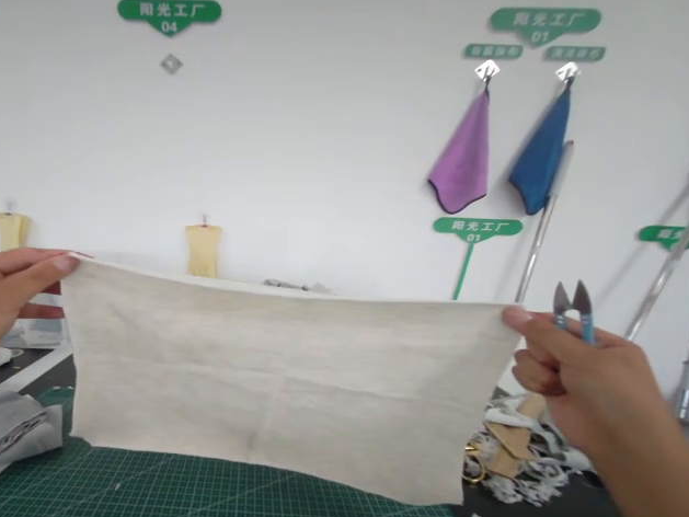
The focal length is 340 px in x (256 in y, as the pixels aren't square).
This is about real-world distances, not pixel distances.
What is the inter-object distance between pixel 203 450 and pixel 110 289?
0.26 meters

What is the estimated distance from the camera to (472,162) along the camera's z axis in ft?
4.67

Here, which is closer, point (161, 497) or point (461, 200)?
point (161, 497)

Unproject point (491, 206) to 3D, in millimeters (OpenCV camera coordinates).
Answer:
(499, -232, 1516)

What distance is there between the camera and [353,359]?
313 mm

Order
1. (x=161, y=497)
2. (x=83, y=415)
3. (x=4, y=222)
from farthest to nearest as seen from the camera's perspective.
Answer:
(x=4, y=222), (x=161, y=497), (x=83, y=415)

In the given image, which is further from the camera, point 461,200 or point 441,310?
point 461,200

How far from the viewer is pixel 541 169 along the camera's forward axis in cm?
151.2

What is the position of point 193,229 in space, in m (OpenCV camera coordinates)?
(-0.581, -0.165, 1.258)

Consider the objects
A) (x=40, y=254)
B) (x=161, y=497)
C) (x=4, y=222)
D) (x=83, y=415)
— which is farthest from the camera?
(x=4, y=222)

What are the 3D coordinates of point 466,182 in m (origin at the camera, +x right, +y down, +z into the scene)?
(0.390, -0.337, 1.438)

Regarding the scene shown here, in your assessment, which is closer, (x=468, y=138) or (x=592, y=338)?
(x=592, y=338)

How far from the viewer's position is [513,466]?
481 millimetres

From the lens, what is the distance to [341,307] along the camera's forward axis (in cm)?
30.7

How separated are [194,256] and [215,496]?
3.692ft

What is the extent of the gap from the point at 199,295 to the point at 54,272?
116 millimetres

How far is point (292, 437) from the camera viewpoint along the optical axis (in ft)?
1.05

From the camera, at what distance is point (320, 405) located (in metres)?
0.32

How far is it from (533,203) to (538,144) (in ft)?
0.83

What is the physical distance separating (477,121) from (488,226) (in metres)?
0.48

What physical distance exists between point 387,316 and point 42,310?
0.991ft

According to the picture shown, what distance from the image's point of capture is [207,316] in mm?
265

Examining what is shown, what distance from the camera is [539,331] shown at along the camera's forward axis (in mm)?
324
